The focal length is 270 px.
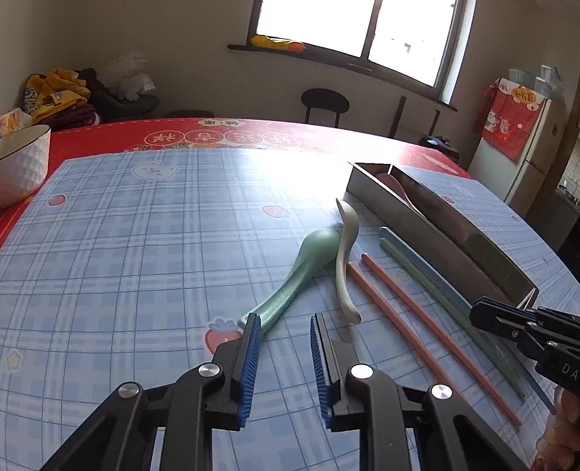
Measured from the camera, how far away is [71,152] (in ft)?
1.102

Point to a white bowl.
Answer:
(11, 161)

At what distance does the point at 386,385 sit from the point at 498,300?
0.201 m

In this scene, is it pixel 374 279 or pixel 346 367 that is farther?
pixel 374 279

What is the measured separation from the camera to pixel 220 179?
0.324 m

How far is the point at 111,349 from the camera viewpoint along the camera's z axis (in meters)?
0.131

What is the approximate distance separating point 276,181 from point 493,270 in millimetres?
303

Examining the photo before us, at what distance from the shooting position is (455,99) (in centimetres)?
147.6

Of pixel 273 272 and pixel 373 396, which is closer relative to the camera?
pixel 373 396

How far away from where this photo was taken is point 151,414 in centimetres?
5.9

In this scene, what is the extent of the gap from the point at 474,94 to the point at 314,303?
7.156ft

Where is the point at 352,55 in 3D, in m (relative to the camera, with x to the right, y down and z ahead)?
(0.365, -1.058, 1.284)

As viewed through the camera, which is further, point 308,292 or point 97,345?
point 308,292

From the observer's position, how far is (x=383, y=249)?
0.889 feet

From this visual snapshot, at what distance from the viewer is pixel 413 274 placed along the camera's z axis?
0.806 ft

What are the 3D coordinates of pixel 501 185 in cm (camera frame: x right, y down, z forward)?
(149.2, -37.8, 144.3)

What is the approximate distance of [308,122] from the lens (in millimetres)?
1322

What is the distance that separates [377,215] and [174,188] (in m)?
0.247
